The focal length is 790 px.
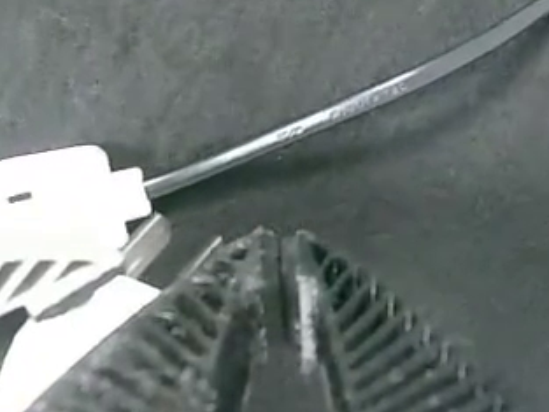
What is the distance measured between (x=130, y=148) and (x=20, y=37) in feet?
0.124

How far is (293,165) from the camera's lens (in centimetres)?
20.0

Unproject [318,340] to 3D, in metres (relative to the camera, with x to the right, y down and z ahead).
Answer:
(0.006, 0.019, 0.115)

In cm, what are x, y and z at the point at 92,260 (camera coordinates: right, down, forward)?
(-2.4, 0.7, 11.0)

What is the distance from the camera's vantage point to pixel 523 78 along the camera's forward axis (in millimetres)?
197

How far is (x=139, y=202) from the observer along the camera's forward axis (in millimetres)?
191

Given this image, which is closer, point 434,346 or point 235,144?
point 434,346

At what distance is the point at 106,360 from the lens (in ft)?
0.328

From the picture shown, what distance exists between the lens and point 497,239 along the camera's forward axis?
201 millimetres

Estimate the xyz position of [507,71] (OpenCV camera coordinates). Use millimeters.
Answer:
(59, -34, 197)

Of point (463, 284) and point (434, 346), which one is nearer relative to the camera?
point (434, 346)

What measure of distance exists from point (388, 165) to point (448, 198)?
0.058 feet

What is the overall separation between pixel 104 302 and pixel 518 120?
0.124 meters

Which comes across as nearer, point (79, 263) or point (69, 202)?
point (79, 263)

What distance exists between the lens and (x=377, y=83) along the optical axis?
19.8 cm

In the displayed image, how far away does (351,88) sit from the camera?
198 mm

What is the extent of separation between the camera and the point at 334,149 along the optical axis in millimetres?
200

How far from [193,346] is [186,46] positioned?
0.112 meters

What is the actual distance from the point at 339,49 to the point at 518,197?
5.9 cm

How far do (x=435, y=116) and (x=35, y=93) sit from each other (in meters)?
0.099

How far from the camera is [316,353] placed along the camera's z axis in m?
0.117
